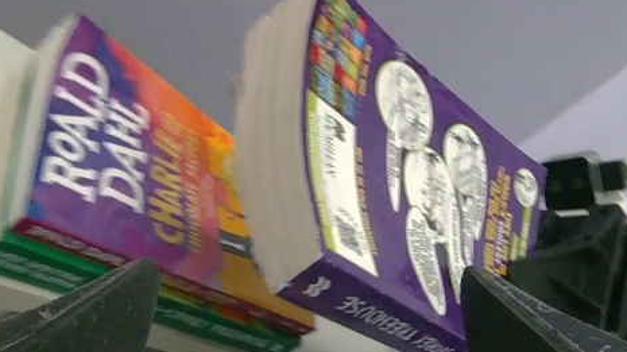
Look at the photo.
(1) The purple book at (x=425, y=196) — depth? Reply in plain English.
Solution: It's roughly 24.4 centimetres from the lens.
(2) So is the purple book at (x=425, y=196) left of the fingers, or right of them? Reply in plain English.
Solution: right
